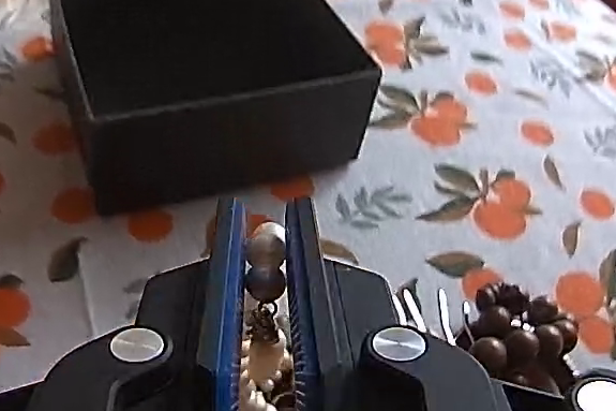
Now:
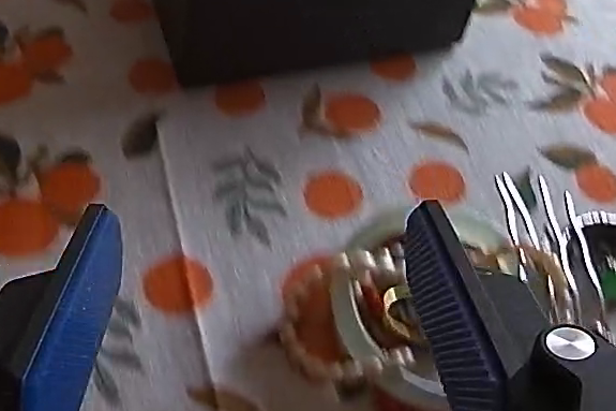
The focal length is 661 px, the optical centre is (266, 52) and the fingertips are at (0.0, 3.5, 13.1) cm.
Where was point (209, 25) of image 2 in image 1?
[117, 166]
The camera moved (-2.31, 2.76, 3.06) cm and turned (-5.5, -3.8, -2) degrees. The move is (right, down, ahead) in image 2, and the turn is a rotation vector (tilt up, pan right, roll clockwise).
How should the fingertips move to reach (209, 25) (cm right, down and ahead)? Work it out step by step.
In image 1: (117, 166)
Lens distortion: small
Corrected for the turn = (117, 166) rotated by (5.5, 3.8, 2) degrees = (161, 96)
Disparity in y = 96 - 25 = 71 px
Pixels from centre = 96 - 52 = 44 px
Depth = (focal length · move down - pixels from centre · move ahead) / disparity = (661 · 2.76 - 44 · 3.06) / 71 = (1824.36 - 134.64) / 71 = 1689.72 / 71 = 23.8 cm
Right of the camera = (x - centre x) · depth / focal length = (209 - 266) · 23.8 / 661 = -2.1 cm
Down from the camera = (y - centre y) · depth / focal length = (25 - 52) · 23.8 / 661 = -1.0 cm
Offset = (right, down, depth) - fingertips = (-2.1, -1.0, 23.8) - (0.0, 3.5, 13.1) = (-2.1, -4.5, 10.7) cm
Between the fingers? no
